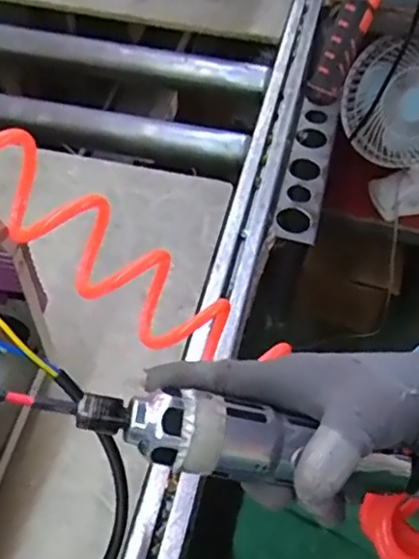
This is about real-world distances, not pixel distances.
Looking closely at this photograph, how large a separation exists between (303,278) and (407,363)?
1020mm

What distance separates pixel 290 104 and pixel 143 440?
61.7 cm

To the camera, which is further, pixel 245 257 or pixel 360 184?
pixel 360 184

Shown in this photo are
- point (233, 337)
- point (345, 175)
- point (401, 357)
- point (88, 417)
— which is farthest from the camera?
point (345, 175)

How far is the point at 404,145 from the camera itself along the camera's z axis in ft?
3.604

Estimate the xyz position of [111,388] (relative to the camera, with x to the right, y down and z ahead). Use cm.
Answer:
(-8.4, 9.4, 52.1)

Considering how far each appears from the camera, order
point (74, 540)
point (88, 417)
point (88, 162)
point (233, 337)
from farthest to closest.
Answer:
1. point (88, 162)
2. point (233, 337)
3. point (74, 540)
4. point (88, 417)

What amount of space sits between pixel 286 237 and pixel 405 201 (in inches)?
23.68

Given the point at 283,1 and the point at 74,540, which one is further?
the point at 283,1

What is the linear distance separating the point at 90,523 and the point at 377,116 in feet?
2.751

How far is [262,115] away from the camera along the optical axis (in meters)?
0.818

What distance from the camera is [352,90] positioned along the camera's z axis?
1062 millimetres

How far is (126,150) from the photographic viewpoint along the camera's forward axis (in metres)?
0.804

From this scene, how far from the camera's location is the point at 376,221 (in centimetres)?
121.6

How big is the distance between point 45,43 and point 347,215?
61.4 cm

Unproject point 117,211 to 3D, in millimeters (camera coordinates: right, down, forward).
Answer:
(-99, -71, 668)

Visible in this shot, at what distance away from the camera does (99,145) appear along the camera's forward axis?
805 millimetres

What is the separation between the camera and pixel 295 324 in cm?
142.2

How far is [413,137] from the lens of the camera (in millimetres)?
1085

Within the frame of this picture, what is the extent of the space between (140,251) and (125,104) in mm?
574

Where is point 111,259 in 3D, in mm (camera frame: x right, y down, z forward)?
(-102, -20, 645)

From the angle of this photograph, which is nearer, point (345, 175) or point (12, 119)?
point (12, 119)

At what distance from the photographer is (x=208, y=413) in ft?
0.970
